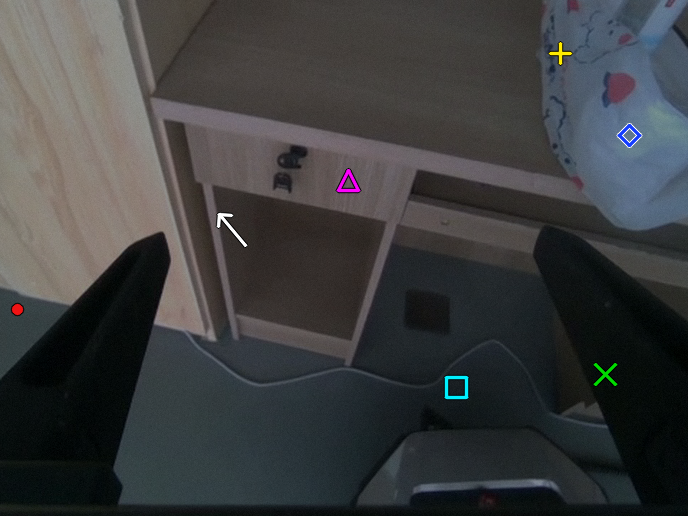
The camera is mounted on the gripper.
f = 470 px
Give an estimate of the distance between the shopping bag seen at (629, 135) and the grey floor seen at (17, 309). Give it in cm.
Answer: roughly 122.3 centimeters
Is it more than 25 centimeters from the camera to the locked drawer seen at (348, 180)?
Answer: yes
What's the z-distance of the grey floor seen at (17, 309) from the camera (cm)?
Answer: roughly 106.0 centimeters
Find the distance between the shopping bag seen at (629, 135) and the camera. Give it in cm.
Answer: roughly 42.4 centimeters
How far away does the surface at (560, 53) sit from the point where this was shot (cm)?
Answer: roughly 49.9 centimeters
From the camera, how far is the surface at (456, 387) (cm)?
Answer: roughly 109.3 centimeters
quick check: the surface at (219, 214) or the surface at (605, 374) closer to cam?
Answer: the surface at (605, 374)
